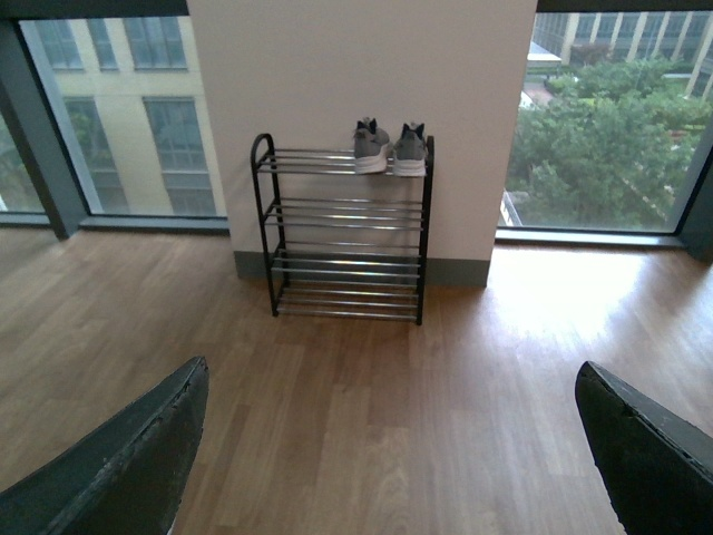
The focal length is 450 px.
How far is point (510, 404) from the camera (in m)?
1.07
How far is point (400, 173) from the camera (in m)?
1.21
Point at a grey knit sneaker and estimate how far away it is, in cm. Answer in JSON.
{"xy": [372, 147], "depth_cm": 120.3}
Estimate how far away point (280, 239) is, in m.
1.52
